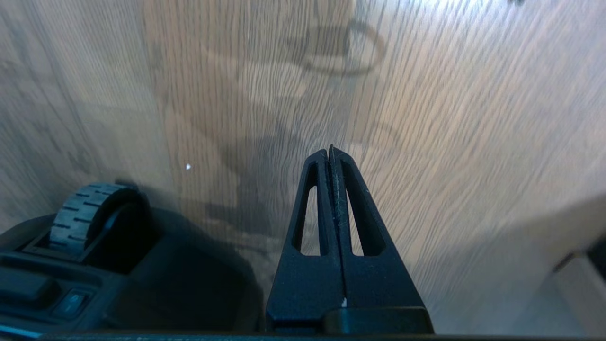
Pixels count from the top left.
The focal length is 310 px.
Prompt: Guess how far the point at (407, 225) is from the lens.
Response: Depth: 18.3 inches.

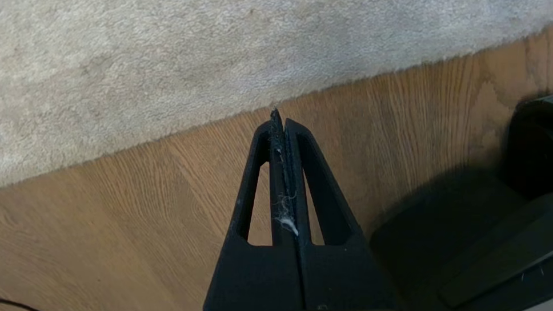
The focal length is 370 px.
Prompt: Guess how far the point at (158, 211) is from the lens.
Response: Depth: 21.3 inches.

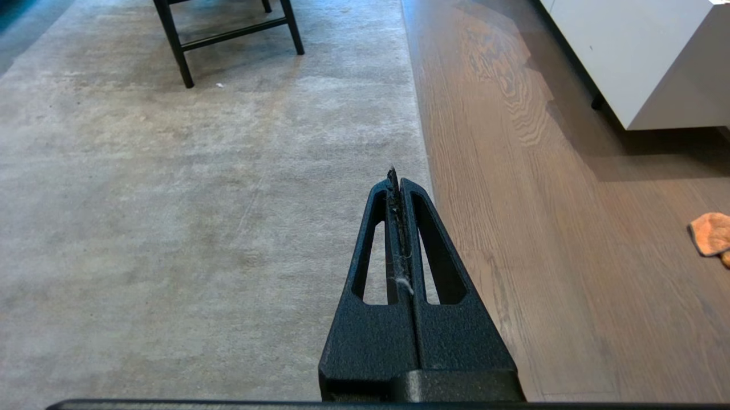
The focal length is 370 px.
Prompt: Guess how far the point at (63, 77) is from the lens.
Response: Depth: 50.9 inches.

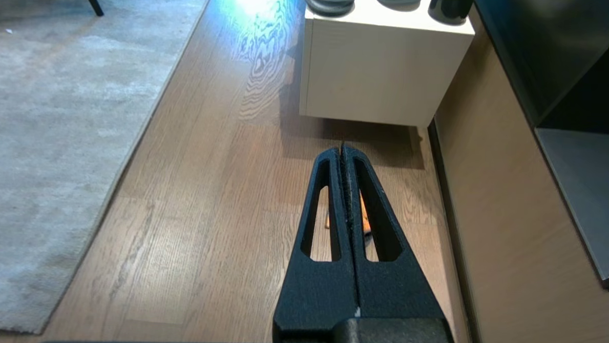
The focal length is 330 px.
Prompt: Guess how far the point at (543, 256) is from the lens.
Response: Depth: 21.0 inches.

